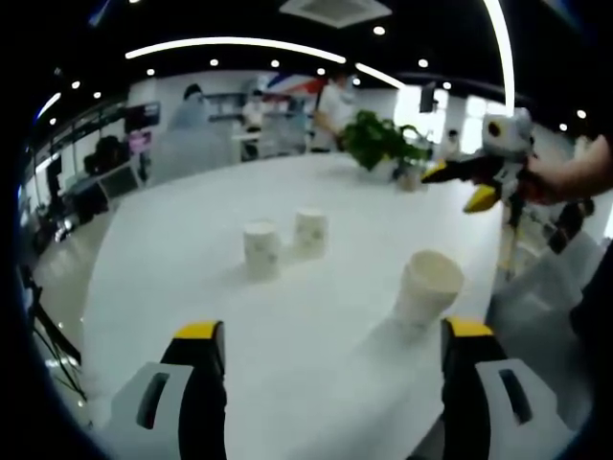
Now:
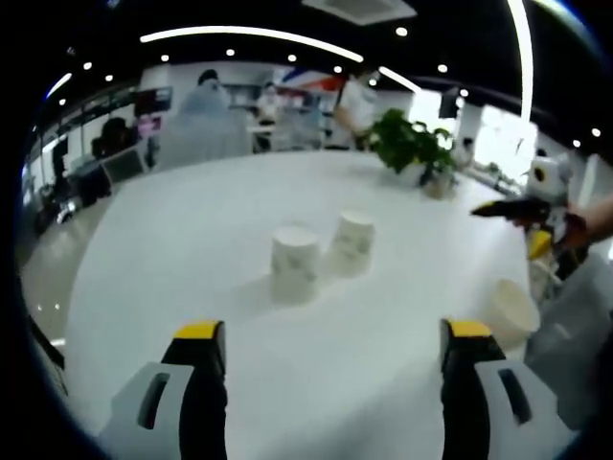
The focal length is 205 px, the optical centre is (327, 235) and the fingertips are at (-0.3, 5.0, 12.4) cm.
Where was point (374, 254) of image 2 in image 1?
[330, 240]
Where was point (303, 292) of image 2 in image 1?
[268, 273]
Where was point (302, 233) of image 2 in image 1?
[266, 226]
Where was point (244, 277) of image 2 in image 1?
[224, 266]
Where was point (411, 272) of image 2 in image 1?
[366, 254]
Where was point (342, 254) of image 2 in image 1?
[301, 241]
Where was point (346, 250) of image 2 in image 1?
[303, 238]
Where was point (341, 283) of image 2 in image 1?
[301, 265]
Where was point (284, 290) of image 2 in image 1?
[254, 273]
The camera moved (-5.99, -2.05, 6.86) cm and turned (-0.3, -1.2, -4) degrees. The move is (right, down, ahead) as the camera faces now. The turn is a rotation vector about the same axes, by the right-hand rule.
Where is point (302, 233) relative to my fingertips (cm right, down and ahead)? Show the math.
Match in image 1: (266, 226)
Lens distortion: too large to triangulate
Depth ≈ 23.3 cm
Right of the camera = (x - centre x) × depth / focal length = (302 - 327) × 23.3 / 205 = -2.8 cm
Down from the camera = (y - centre y) × depth / focal length = (233 - 235) × 23.3 / 205 = -0.2 cm
From the fingertips = (right, down, depth) - fingertips = (-2.8, -0.2, 23.3) - (-0.3, 5.0, 12.4) = (-2.5, -5.2, 10.9) cm
Would the fingertips close on that exact spot? no
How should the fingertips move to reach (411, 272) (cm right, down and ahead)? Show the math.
Match in image 1: (366, 254)
Lens distortion: too large to triangulate
Depth ≈ 32.5 cm
Right of the camera ≈ 14.3 cm
Down from the camera ≈ 6.3 cm
From the fingertips = (right, down, depth) - fingertips = (14.3, 6.3, 32.5) - (-0.3, 5.0, 12.4) = (14.6, 1.3, 20.1) cm
Would the fingertips close on that exact spot? no
